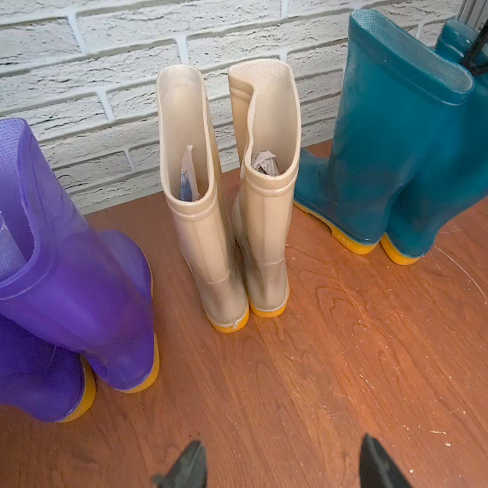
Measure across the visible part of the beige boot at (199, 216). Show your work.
Physical size ≈ 29.1 cm
Edge pixels: (170, 66), (221, 331)
Size in pixels = √((221 − 170)² + (331 − 66)²) = 270 px
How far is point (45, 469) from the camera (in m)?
0.359
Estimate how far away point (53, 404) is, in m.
0.334
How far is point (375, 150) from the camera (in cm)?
37.4
